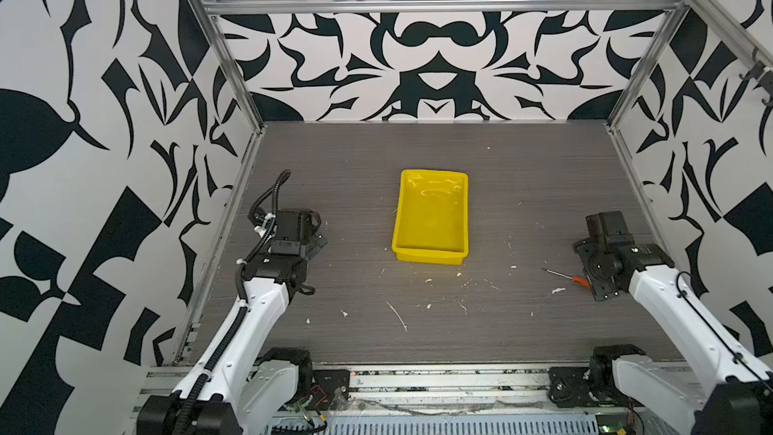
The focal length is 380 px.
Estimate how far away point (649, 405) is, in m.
0.565
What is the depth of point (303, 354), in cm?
67.0
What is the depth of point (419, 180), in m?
1.079
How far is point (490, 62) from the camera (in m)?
1.121
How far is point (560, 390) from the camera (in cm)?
74.6
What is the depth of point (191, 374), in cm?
43.1
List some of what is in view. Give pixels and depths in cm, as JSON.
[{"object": "aluminium corner frame post", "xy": [231, 69], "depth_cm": 109.4}, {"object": "aluminium right corner post", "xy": [667, 30], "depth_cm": 99.6}]
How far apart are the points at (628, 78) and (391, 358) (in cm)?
103.1
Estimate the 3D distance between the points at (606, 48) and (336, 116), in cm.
85.5
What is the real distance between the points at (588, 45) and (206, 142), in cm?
108.6
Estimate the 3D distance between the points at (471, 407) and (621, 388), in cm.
27.8
